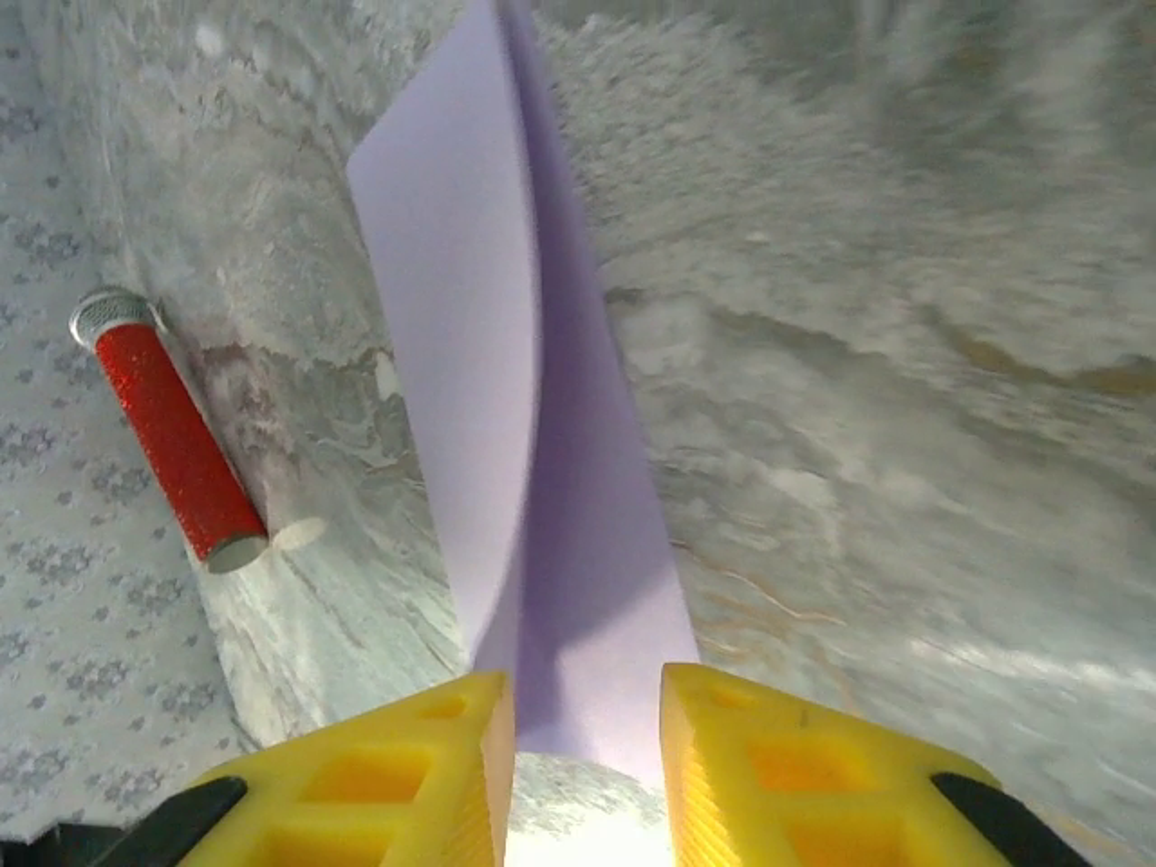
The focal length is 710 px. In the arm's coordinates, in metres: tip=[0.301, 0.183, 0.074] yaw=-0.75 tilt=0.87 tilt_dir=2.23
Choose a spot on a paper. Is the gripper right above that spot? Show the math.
Paper: pixel (544, 501)
Spot straight below the gripper: (834, 554)
Gap right in the picture ≈ -0.087 m
Gap up in the picture ≈ -0.015 m (measured in the arm's xy plane; from this camera angle, the point appears above the landing spot)
Picture right, in the arm's axes = (cos(yaw), sin(yaw)) = (cos(-0.75), sin(-0.75)) = (0.732, -0.682)
Picture up, in the arm's axes = (-sin(yaw), cos(yaw)) = (0.682, 0.732)
Move = gap right · picture right + gap up · picture up = -0.087 · (0.732, -0.682) + (-0.015) · (0.682, 0.732) = (-0.074, 0.048) m
New position = tip + move = (0.301, 0.183) + (-0.074, 0.048) = (0.227, 0.231) m
Length of the move = √((-0.074)² + 0.048²) = 0.088 m
Lined up (within 0.02 m)? 0.088 ≥ 0.02, so no
